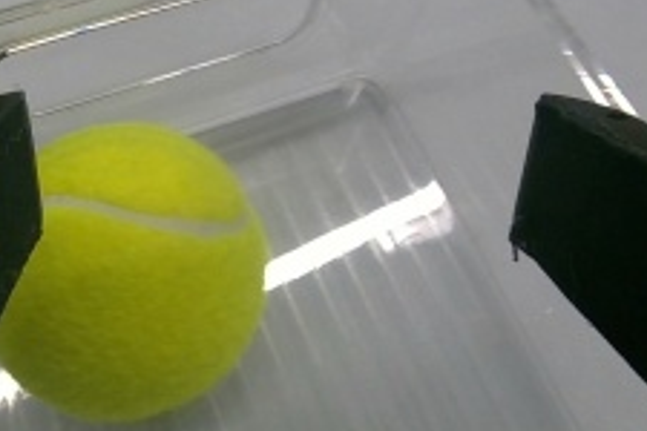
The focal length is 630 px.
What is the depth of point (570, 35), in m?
0.228
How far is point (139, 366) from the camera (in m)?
0.127
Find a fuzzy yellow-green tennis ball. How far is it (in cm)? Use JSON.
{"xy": [133, 271], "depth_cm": 12.2}
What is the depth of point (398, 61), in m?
0.217
